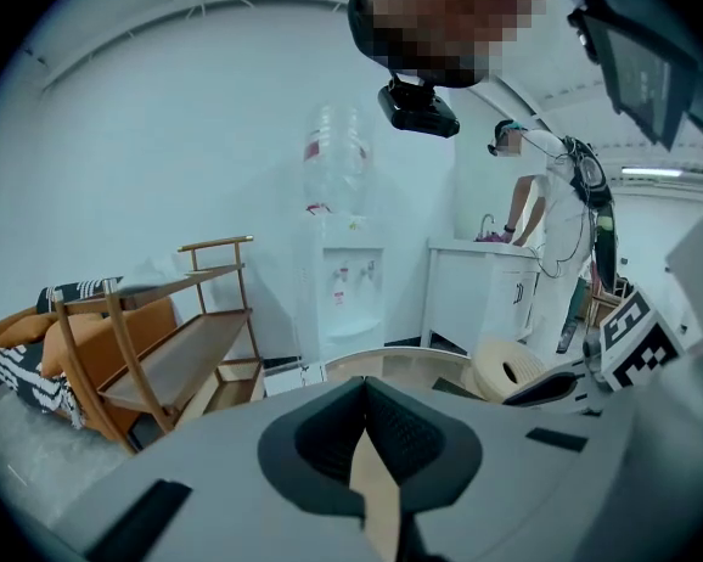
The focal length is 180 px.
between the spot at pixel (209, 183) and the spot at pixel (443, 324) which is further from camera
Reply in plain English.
Of the spot at pixel (209, 183) and the spot at pixel (443, 324), the camera is farther from the spot at pixel (443, 324).
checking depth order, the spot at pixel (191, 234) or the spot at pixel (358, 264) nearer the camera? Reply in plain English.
The spot at pixel (191, 234) and the spot at pixel (358, 264) differ in depth, and the closer of them is the spot at pixel (358, 264).
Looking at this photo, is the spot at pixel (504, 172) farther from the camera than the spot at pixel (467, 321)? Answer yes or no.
yes
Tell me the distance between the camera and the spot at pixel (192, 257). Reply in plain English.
Along the camera's viewing axis, the spot at pixel (192, 257) is 75.1cm out.
